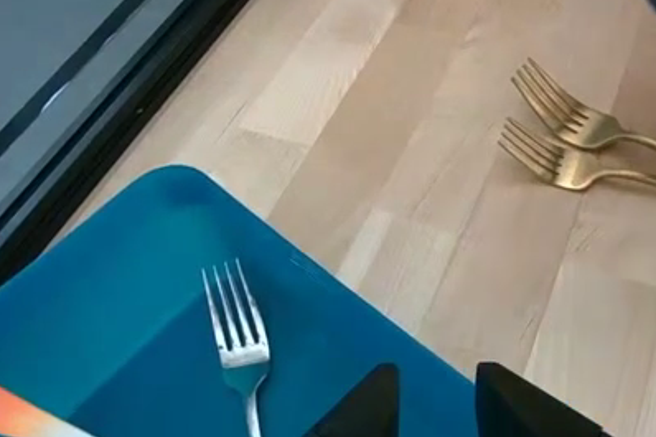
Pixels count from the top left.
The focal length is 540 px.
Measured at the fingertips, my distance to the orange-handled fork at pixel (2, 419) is 149 mm.
